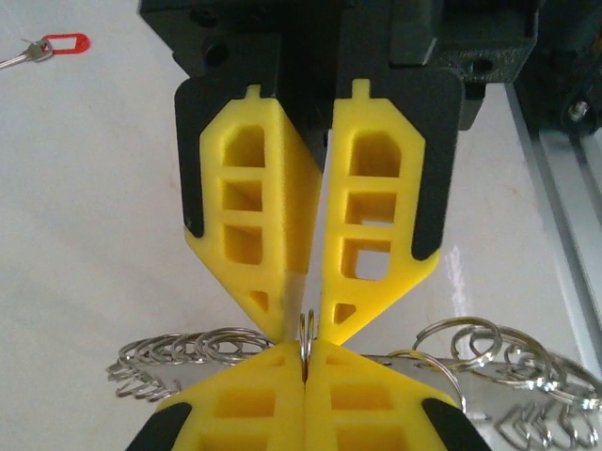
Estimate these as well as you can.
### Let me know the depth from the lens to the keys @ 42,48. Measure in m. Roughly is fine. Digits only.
0.35

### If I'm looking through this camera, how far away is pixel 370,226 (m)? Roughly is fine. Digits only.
0.08

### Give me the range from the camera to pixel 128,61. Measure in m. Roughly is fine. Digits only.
0.34

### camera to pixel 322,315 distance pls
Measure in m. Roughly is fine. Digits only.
0.09

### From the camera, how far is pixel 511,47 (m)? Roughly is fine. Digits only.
0.09

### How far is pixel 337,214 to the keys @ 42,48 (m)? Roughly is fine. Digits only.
0.40

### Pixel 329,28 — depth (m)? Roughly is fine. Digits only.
0.09

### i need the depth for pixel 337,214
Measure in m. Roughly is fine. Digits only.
0.08

